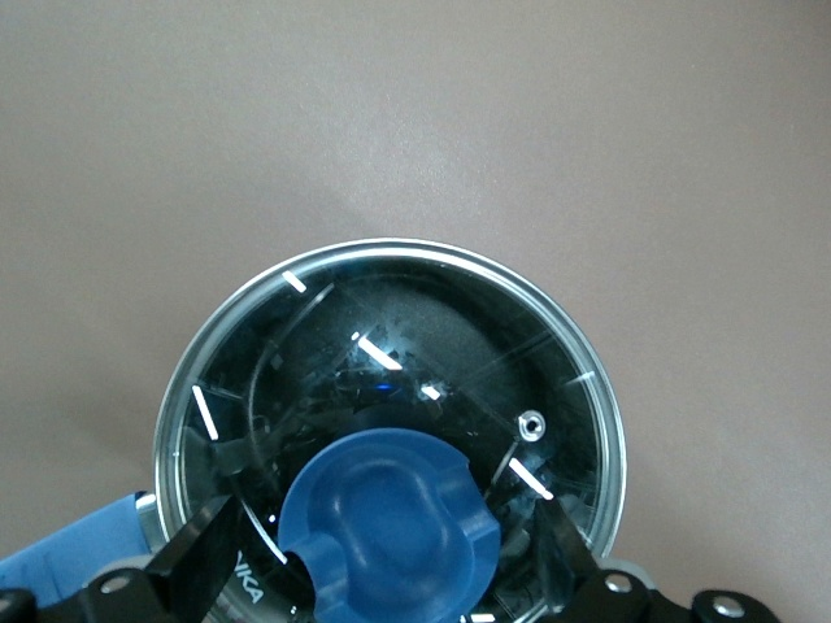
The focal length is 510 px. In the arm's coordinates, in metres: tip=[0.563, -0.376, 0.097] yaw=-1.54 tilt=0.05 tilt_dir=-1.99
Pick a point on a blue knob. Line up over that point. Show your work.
Blue knob: pixel (388, 521)
Where the gripper would land: (387, 507)
Offset right in the image ~ 0.001 m
Offset up in the image ~ 0.007 m, ignoring height (the point only appears below the landing spot because of the viewpoint)
Image right, in the arm's axes = (cos(yaw), sin(yaw)) = (cos(-1.54), sin(-1.54)) = (0.031, -1.000)
Image up, in the arm's axes = (-sin(yaw), cos(yaw)) = (1.000, 0.031)
Move = offset right * image right + offset up * image up = 0.001 * (0.031, -1.000) + 0.007 * (1.000, 0.031) = (0.007, -0.001) m
Target = tip + move = (0.563, -0.376) + (0.007, -0.001) = (0.570, -0.377) m
Distance to move = sqrt(0.007**2 + (-0.001)**2) = 0.007 m
Lined up before the move (within 0.02 m)? 0.007 < 0.02, so yes
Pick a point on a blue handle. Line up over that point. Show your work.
Blue handle: pixel (73, 557)
Where the gripper would land: (387, 507)
Offset right in the image ~ -0.117 m
Offset up in the image ~ -0.025 m
Image right, in the arm's axes = (cos(yaw), sin(yaw)) = (cos(-1.54), sin(-1.54)) = (0.031, -1.000)
Image up, in the arm's axes = (-sin(yaw), cos(yaw)) = (1.000, 0.031)
Move = offset right * image right + offset up * image up = -0.117 * (0.031, -1.000) + (-0.025) * (1.000, 0.031) = (-0.029, 0.116) m
Target = tip + move = (0.563, -0.376) + (-0.029, 0.116) = (0.534, -0.260) m
Distance to move = sqrt((-0.029)**2 + 0.116**2) = 0.120 m
Lined up before the move (within 0.02 m)? 0.120 >= 0.02, so no
